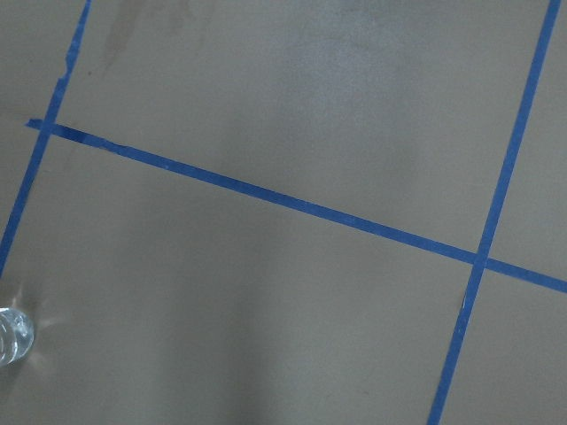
measured depth of the cup @ x=11, y=336:
324 mm
real distance pixel x=52, y=170 to the cup @ x=11, y=336:
142 mm
sensor-to-pixel x=437, y=197 distance:
361 mm
